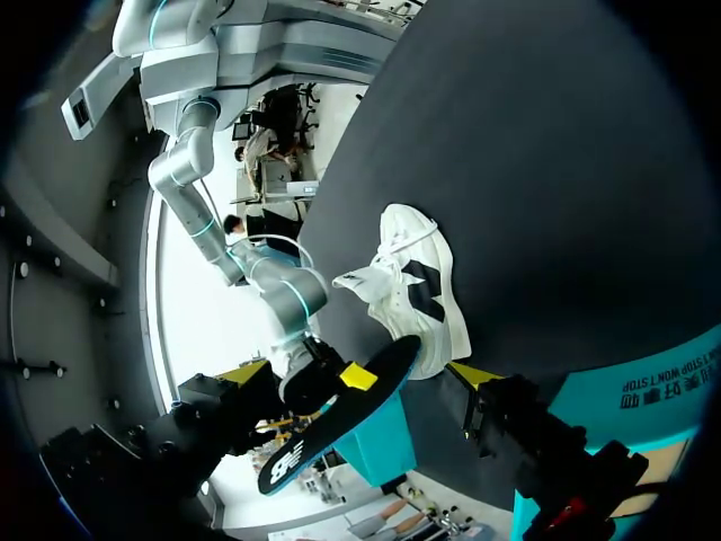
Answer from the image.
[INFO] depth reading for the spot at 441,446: 40.1 cm
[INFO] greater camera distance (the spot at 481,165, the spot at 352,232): the spot at 352,232
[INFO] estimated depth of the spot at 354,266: 65.8 cm
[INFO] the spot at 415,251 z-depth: 34.6 cm
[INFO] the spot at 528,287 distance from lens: 23.7 cm
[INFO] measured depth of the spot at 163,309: 251.6 cm
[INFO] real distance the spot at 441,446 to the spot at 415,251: 42.6 cm
